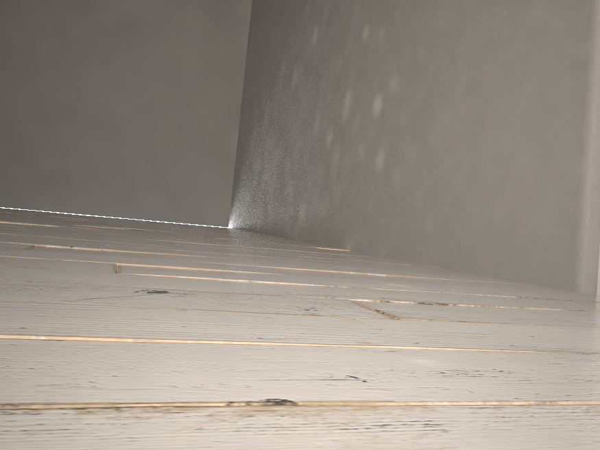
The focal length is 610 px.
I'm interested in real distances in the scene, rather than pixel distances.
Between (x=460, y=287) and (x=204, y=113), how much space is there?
459cm

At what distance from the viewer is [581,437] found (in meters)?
0.33

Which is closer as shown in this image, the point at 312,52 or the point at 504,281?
the point at 504,281

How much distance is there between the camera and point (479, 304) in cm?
94

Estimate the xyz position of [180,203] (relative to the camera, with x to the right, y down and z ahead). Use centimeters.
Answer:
(-107, -20, 547)

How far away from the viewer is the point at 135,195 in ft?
17.6

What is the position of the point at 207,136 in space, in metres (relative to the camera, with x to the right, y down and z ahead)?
(-0.84, -0.81, 5.53)

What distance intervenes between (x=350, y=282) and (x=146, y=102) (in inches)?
183

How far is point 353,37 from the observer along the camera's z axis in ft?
9.57

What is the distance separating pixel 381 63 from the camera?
2.56 meters

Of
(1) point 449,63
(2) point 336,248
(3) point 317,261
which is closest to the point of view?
(3) point 317,261

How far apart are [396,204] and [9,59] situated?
4099 mm

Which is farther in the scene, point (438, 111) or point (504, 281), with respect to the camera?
point (438, 111)

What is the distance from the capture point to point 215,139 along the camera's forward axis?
5547 millimetres

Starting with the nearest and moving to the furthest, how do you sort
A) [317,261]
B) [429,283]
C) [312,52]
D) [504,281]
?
[429,283] < [504,281] < [317,261] < [312,52]

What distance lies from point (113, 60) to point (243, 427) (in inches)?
214

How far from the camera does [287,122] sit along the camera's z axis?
395 centimetres

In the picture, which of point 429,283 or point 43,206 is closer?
point 429,283

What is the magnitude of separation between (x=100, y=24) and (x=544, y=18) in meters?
4.53

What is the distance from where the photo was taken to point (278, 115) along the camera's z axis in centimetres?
421

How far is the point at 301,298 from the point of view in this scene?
2.68 feet

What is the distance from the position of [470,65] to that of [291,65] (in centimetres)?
227

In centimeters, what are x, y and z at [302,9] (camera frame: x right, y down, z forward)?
(2, -140, 385)
